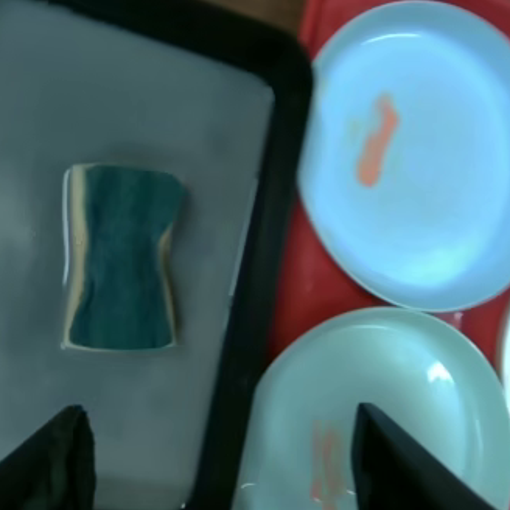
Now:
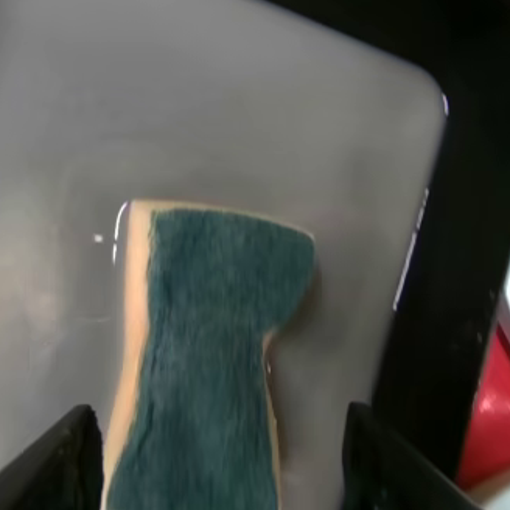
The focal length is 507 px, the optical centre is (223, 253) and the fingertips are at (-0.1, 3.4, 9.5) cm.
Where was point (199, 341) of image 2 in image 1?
[117, 242]
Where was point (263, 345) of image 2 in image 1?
[159, 242]
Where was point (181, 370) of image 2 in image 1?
[108, 260]
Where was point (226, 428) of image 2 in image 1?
[135, 290]
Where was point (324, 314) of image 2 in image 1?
[198, 220]
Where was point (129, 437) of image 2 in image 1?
[81, 300]
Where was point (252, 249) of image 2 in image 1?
[143, 187]
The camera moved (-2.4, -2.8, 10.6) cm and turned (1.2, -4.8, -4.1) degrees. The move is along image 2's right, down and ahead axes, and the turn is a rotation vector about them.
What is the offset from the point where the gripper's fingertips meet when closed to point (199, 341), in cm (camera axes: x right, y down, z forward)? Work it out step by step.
In image 1: (117, 242)
Lens distortion: small
Corrected for the turn = (117, 242) rotated by (-1.2, 4.8, 4.1) degrees = (161, 247)
Disparity in y = 247 - 341 = -94 px
Pixels from centre = 247 - 253 = -6 px
Depth = (focal length * move down - pixels from centre * move ahead) / disparity = (507 * (-2.8) - (-6) * 10.6) / (-94) = (-1419.6 - (-63.6)) / (-94) = -1356 / (-94) = 14.4 cm
Right of the camera = (x - centre x) * depth / focal length = (199 - 223) * 14.4 / 507 = -0.7 cm
Down from the camera = (y - centre y) * depth / focal length = (341 - 253) * 14.4 / 507 = 2.5 cm
From the fingertips = (right, down, depth) - fingertips = (-0.7, 2.5, 14.4) - (-0.1, 3.4, 9.5) = (-0.6, -0.9, 4.9) cm
Between the fingers? no
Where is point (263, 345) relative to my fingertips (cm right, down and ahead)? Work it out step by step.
In image 1: (159, 242)
Lens distortion: small
Corrected for the turn = (159, 242) rotated by (-1.2, 4.8, 4.1) degrees = (202, 250)
Disparity in y = 250 - 345 = -95 px
Pixels from centre = 250 - 253 = -3 px
Depth = (focal length * move down - pixels from centre * move ahead) / disparity = (507 * (-2.8) - (-3) * 10.6) / (-95) = (-1419.6 - (-31.8)) / (-95) = -1387.8 / (-95) = 14.6 cm
Right of the camera = (x - centre x) * depth / focal length = (263 - 223) * 14.6 / 507 = 1.2 cm
Down from the camera = (y - centre y) * depth / focal length = (345 - 253) * 14.6 / 507 = 2.6 cm
From the fingertips = (right, down, depth) - fingertips = (1.2, 2.6, 14.6) - (-0.1, 3.4, 9.5) = (1.3, -0.8, 5.1) cm
Between the fingers? no
